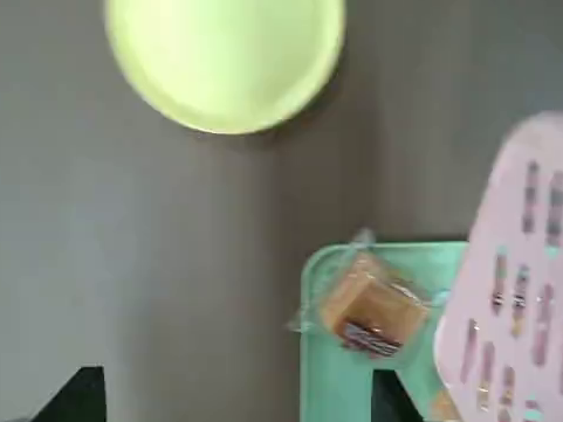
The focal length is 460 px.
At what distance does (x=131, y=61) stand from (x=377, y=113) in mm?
214

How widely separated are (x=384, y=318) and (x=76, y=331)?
0.289 m

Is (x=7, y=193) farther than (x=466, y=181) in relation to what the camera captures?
No

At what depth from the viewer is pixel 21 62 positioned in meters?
0.375

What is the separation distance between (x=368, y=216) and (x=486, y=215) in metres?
0.210

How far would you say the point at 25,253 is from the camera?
0.405 metres

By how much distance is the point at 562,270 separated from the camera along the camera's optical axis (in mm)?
175

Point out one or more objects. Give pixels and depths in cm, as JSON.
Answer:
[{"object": "yellow plate", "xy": [225, 28], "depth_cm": 38.0}]

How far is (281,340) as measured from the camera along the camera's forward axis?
0.445m

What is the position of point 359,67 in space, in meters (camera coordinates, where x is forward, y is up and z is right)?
(0.401, 0.125, 0.067)

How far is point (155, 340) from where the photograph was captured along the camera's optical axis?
433 mm

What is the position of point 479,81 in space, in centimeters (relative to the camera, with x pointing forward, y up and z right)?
(41.2, 11.5, 17.5)

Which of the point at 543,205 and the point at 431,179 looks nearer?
the point at 543,205

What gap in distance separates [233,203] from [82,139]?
0.143 m

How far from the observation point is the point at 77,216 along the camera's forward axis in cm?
40.3

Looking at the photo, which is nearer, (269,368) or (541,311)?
(541,311)

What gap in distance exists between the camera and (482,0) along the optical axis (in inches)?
15.69

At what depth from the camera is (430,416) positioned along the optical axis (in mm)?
473
